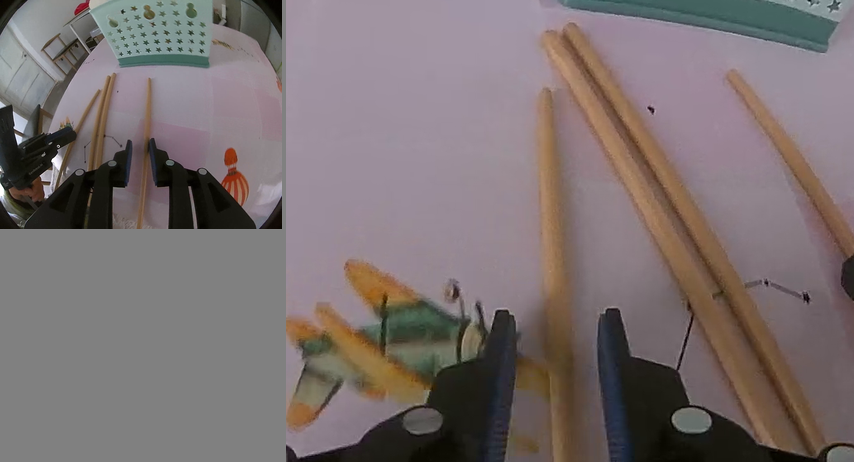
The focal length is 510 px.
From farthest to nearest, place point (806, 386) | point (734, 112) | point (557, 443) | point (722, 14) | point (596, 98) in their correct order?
point (722, 14)
point (734, 112)
point (596, 98)
point (806, 386)
point (557, 443)

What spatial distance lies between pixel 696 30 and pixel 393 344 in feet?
0.700

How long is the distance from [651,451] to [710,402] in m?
0.075

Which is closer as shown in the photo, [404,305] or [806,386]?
[404,305]

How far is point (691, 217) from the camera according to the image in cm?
16.9

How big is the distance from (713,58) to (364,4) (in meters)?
0.167

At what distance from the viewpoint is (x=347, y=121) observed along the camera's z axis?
155 millimetres

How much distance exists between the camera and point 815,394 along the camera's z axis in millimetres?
151

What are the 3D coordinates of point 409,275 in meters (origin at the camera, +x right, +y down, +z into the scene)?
(-0.044, 0.012, 0.135)

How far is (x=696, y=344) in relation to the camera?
0.149 meters

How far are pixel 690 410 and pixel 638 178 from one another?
10.3 centimetres

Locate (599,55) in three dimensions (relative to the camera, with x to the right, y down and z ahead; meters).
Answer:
(0.013, -0.075, 0.209)

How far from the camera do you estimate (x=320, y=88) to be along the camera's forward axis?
159 millimetres

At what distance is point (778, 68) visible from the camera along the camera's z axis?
0.829 feet

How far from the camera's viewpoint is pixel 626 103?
18.9 cm

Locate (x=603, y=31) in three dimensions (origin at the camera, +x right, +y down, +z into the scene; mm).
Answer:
(16, -91, 220)

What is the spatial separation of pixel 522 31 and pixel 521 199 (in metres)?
0.087

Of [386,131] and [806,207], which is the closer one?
[386,131]

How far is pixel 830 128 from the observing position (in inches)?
9.36

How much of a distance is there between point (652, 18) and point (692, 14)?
24 millimetres

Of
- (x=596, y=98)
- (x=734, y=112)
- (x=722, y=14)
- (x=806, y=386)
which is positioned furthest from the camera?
(x=722, y=14)

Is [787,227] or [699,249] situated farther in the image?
[787,227]

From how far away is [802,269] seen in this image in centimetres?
17.8
